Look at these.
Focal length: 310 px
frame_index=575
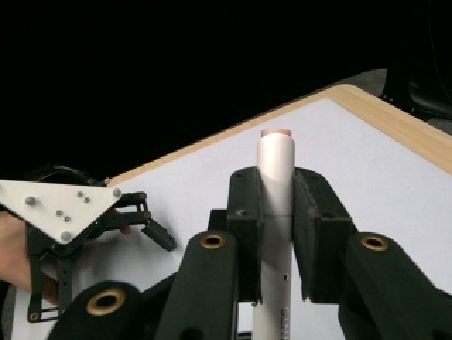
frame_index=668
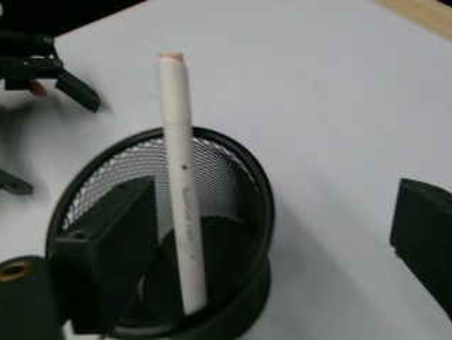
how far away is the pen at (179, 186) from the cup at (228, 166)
The 3D distance between the cup at (228, 166) and the pen at (179, 186) comes to 0.029 meters.

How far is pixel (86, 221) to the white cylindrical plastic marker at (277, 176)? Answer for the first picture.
The distance from pixel (86, 221) to the white cylindrical plastic marker at (277, 176) is 0.203 meters.

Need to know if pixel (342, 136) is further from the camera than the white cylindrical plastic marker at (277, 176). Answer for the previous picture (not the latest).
yes

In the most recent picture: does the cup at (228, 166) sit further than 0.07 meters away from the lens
yes

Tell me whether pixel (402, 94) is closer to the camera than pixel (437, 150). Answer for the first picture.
no

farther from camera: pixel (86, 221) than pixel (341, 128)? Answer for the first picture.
no

